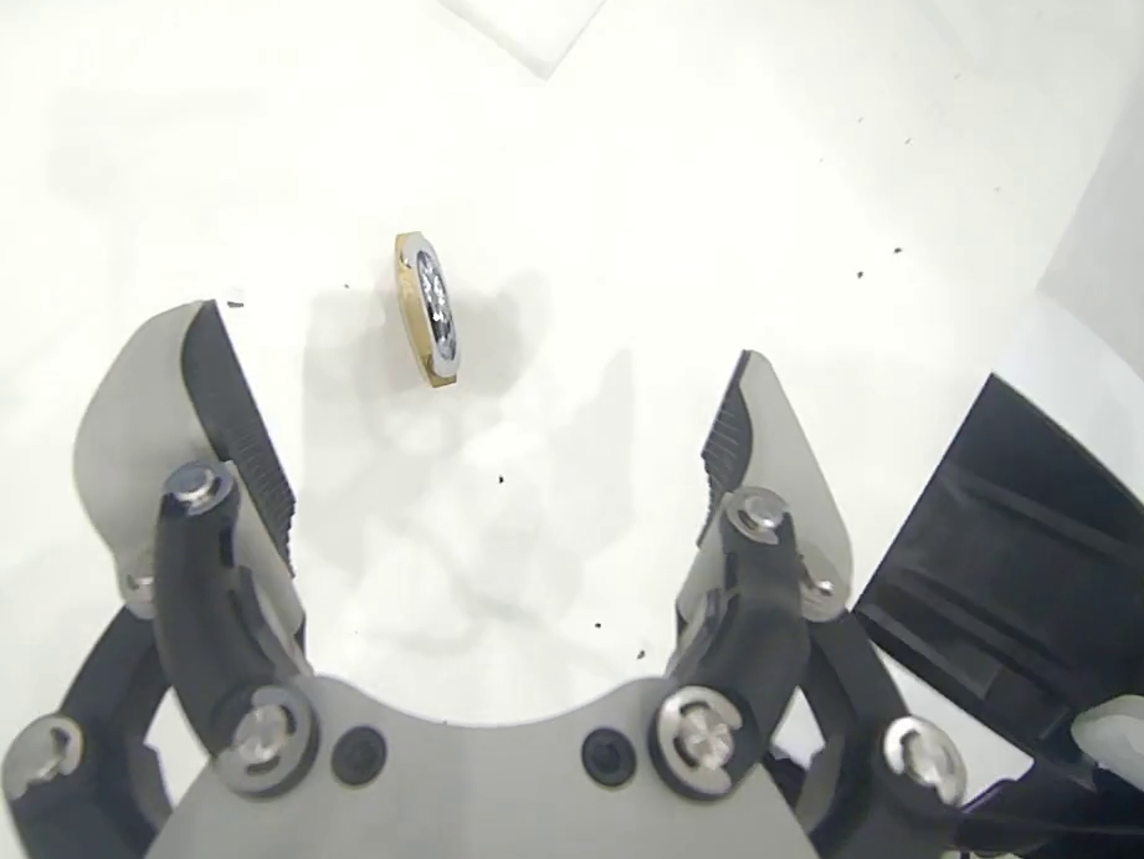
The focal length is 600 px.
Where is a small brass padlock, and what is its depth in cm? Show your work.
Location: (429, 306)
Edge pixels: (407, 233), (445, 385)
Size in pixels = sqrt((445 - 407)^2 + (385 - 233)^2) = 157 px
Actual size: about 4.7 cm
Distance = focal length * actual size / size in pixels = 600 * 4.7 / 157 = 18.0 cm
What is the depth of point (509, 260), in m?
0.210
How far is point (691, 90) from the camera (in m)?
0.219
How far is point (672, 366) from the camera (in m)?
0.223
